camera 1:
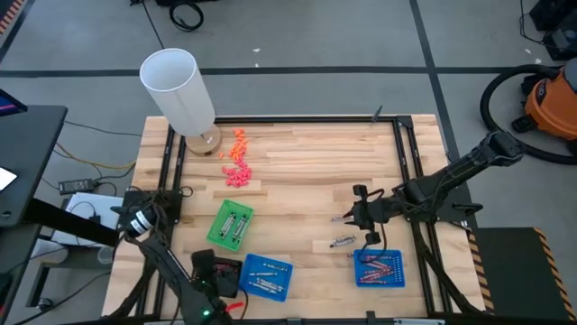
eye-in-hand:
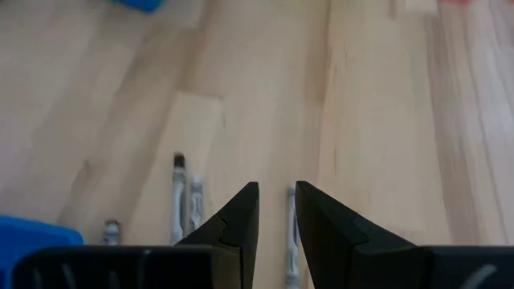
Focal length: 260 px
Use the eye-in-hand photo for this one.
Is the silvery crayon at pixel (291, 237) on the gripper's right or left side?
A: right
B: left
A

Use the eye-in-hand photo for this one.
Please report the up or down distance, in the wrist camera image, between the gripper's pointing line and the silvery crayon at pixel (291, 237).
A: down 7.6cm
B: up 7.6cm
A

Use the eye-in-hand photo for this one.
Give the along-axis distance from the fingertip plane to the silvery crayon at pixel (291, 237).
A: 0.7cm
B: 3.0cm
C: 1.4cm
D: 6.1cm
D

